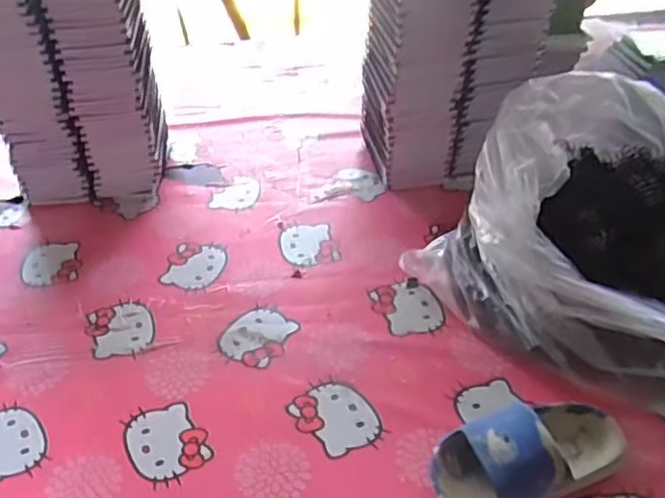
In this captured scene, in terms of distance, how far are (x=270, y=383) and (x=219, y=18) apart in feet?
4.680

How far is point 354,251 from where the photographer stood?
78.4 centimetres

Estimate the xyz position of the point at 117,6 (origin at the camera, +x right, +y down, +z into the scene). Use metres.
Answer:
(-0.244, -0.272, 0.701)

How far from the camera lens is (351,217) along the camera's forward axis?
0.836 m

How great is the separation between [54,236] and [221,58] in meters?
0.538

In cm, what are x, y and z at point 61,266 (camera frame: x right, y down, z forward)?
(-33.9, 2.2, 74.3)

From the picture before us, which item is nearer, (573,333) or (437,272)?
(573,333)

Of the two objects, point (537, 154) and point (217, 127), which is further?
point (217, 127)

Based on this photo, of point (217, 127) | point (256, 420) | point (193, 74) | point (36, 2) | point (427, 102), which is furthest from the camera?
point (193, 74)

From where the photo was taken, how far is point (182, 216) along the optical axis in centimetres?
82.2

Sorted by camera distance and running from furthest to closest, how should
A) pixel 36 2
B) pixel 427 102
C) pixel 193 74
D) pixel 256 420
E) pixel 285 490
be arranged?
pixel 193 74
pixel 427 102
pixel 36 2
pixel 256 420
pixel 285 490

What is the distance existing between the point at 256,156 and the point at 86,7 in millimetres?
323

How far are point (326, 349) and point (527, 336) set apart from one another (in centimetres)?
20.2

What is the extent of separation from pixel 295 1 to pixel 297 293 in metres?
1.310

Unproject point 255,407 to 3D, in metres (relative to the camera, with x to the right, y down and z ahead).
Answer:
(-0.078, 0.157, 0.604)

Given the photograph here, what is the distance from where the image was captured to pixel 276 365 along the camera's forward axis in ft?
2.113

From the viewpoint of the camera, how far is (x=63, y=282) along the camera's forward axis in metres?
0.724

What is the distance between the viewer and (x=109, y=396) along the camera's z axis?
60.4cm

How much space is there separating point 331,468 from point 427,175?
1.490 ft

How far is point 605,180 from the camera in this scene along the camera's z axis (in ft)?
2.193

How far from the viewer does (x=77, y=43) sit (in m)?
0.706

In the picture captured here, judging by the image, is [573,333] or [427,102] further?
[427,102]

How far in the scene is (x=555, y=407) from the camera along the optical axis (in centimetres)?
59.3
